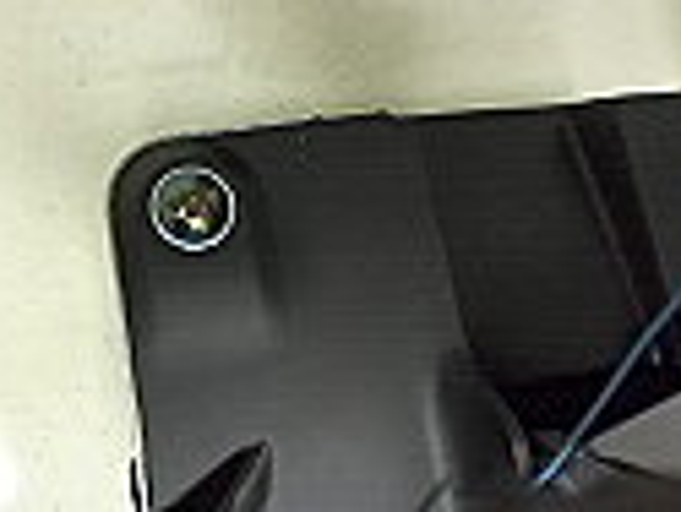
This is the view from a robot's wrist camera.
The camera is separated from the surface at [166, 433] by 12 in.
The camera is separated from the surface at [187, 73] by 24 in.
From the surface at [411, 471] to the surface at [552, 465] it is 4 in.
